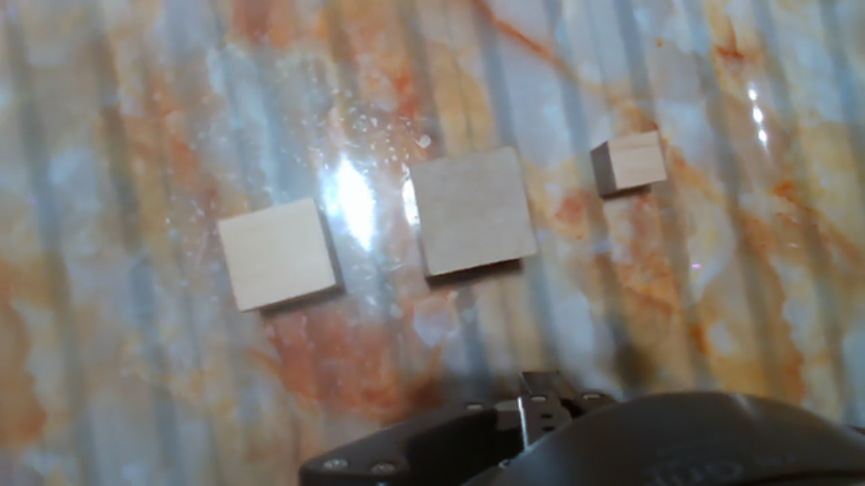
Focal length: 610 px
how wide the small block at pixel <275, 243> is? Give it in centimetres.
Answer:
5.0 centimetres
If I'm looking through this camera, how far away is the small block at pixel <275, 243>? Give it in centimetres.
Answer:
31.3 centimetres
